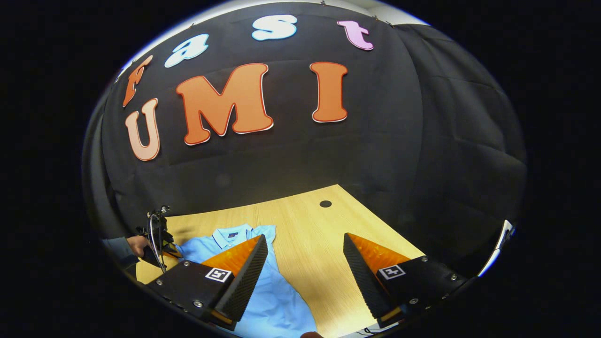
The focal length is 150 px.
How far does the camera sit from the surface at (189, 125)? Reply in plain English.
Maybe 16.1 inches.
How far does the camera sit from the surface at (388, 93)? Reply in plain English.
Maybe 21.1 inches.
How far does the camera sit from the surface at (417, 123)? Reply in plain English.
Maybe 19.0 inches.
How far does the camera sit from the surface at (368, 183)? Reply in plain English.
Maybe 29.0 inches.
How far does the camera sit from the surface at (250, 248)? Reply in plain English.
Maybe 4.4 inches.
